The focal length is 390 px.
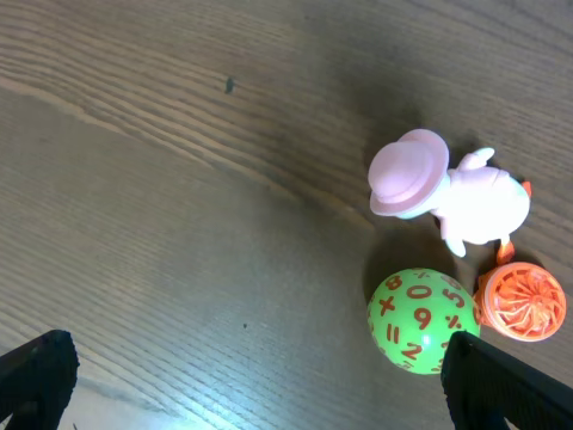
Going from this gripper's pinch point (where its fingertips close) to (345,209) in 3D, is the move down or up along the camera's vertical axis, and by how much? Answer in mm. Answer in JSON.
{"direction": "up", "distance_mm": 38}

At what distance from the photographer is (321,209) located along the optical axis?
0.308m

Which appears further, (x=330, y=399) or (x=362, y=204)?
(x=362, y=204)

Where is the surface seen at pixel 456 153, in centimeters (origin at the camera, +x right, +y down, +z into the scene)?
(13.4, -4.9, 32.0)

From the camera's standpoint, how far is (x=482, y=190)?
270 mm

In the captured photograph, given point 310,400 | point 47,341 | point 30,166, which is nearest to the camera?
point 47,341

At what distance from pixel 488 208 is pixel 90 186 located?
29.9 centimetres

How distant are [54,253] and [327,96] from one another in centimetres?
25.8

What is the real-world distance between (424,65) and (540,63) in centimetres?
9.3

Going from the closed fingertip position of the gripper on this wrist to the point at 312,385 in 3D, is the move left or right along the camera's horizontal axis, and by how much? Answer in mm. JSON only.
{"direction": "right", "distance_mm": 28}

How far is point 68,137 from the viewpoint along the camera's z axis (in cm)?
31.5

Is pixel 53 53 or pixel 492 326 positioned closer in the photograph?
pixel 492 326

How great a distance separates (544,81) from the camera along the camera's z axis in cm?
33.3

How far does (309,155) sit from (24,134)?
246 mm

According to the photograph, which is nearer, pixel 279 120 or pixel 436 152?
pixel 436 152

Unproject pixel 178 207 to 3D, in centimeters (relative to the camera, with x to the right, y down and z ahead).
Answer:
(-8.7, -0.6, 30.6)

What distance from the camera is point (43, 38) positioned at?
33.3cm

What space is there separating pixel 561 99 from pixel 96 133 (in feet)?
1.258

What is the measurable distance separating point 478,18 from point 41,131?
38.7 cm

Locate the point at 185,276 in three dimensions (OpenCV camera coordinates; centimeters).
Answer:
(-7.9, 4.8, 29.5)

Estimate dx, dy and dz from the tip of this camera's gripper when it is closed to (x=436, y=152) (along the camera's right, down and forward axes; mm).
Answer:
(106, -74, 166)

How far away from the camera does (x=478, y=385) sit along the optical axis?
87 millimetres

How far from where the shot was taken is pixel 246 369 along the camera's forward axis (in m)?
0.284

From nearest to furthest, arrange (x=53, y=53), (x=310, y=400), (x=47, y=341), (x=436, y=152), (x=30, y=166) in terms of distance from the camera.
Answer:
1. (x=47, y=341)
2. (x=436, y=152)
3. (x=310, y=400)
4. (x=30, y=166)
5. (x=53, y=53)

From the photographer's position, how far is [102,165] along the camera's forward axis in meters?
0.311

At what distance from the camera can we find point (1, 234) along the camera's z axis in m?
0.297

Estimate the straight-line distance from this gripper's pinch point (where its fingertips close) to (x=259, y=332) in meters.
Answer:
0.202
